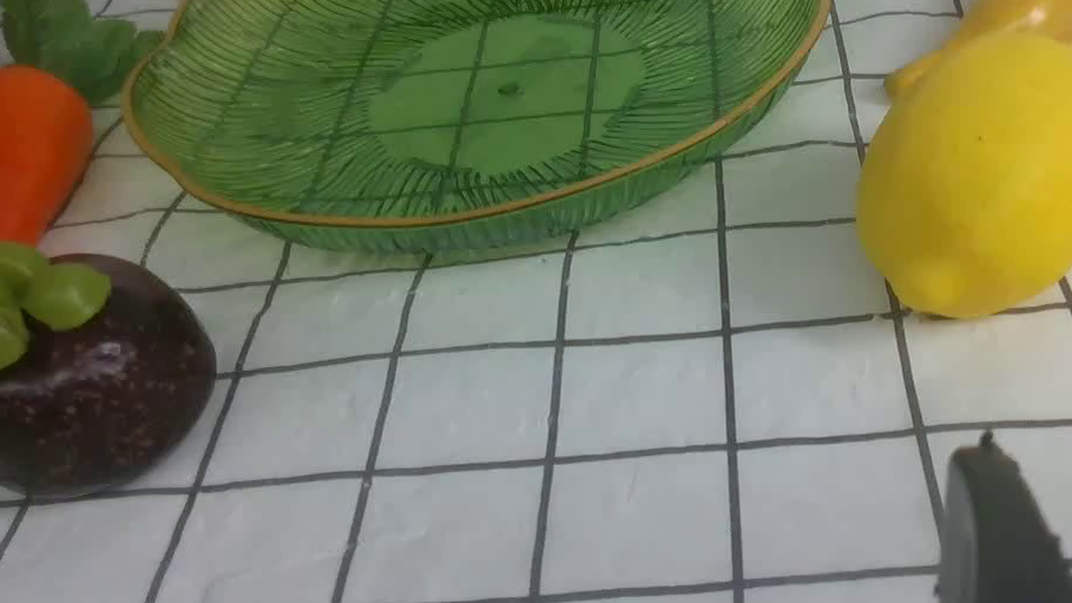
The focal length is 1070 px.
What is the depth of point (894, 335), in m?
0.29
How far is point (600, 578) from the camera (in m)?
0.25
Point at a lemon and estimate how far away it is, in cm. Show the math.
Location: (995, 151)
Edge pixels: (915, 86), (1071, 265)
Size in pixels = √((1071 - 915)² + (265 - 86)²) = 237 px
Real size ≈ 6.0 cm
Distance = focal length · real size / size in pixels = 1070 · 6.0 / 237 = 27.1 cm
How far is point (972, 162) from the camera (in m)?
0.26
